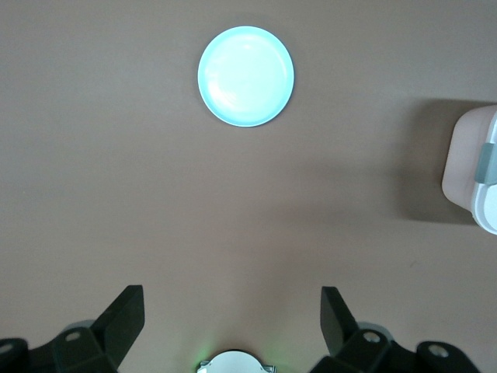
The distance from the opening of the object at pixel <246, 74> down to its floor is 1.1 cm.
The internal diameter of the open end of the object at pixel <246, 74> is 16.9 cm.
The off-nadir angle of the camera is 12 deg.
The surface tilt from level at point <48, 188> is 0 deg.
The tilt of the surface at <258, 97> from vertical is 88 deg.
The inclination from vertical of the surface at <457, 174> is 7 deg.
